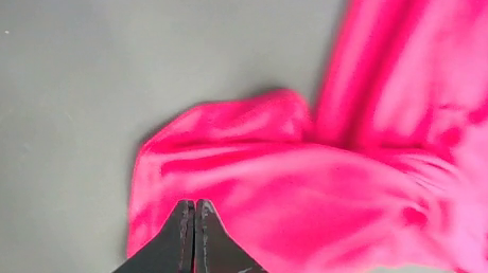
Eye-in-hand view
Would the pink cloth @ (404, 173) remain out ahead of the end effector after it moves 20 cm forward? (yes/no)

no

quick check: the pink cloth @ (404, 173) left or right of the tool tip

right

